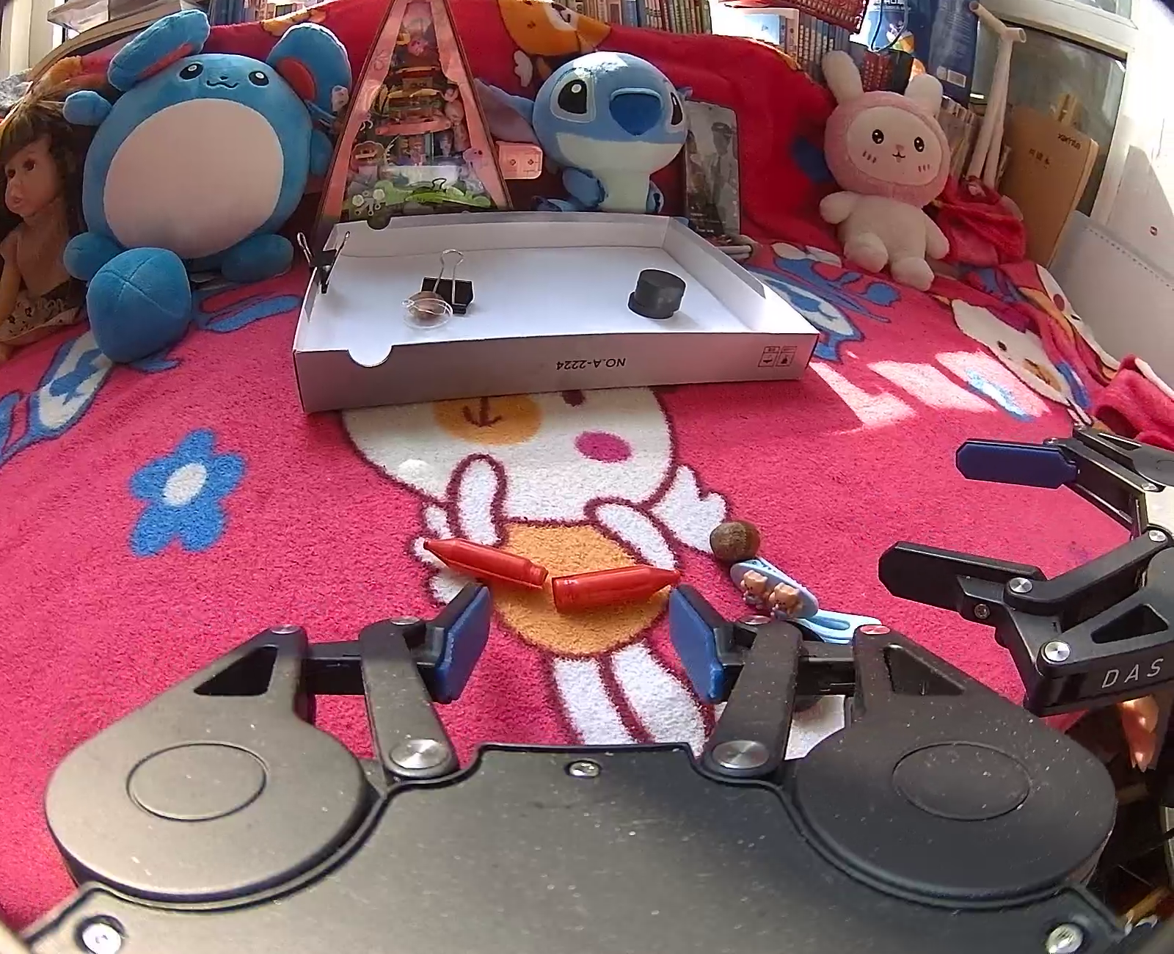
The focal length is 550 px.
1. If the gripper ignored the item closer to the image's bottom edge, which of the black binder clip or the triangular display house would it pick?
The triangular display house
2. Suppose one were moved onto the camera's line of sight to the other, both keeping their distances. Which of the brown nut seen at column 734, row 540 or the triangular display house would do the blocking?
The brown nut
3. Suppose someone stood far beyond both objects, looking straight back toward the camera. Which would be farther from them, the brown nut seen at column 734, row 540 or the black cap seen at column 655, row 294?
The brown nut
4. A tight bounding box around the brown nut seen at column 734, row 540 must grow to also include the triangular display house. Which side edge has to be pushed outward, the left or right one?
Left
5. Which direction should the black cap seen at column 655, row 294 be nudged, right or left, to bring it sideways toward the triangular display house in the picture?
Left
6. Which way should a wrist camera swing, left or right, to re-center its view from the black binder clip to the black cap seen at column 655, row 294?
Right
